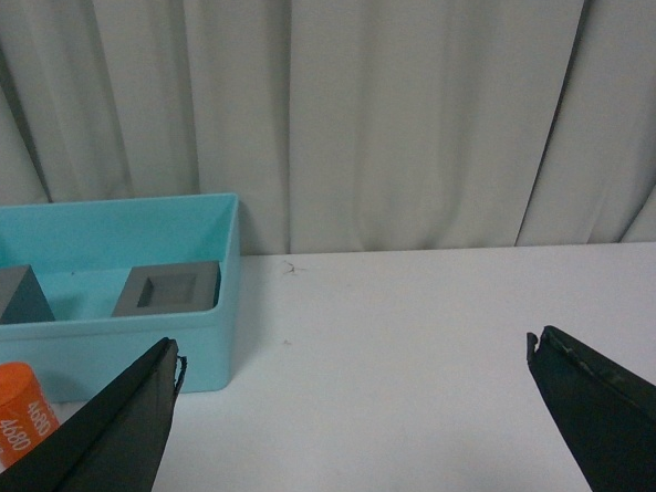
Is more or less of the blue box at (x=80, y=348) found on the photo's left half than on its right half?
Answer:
more
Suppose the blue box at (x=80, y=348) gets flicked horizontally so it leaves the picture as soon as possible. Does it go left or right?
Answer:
left
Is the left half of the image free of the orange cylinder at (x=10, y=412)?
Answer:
no
